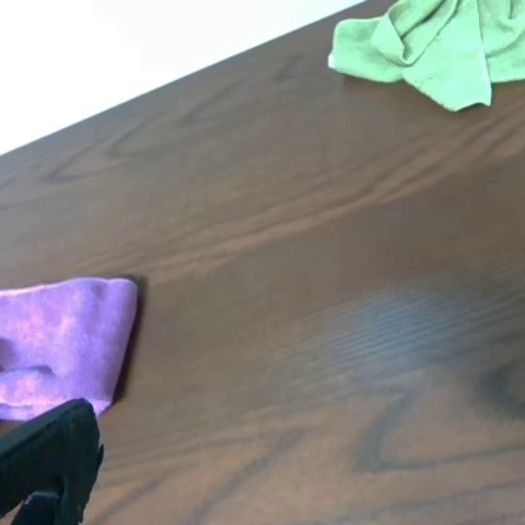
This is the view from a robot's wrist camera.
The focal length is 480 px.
**Check whether the purple cloth near column 49, row 336 sits less than 20 centimeters away from the jaw tips. Reply YES or NO.**
NO

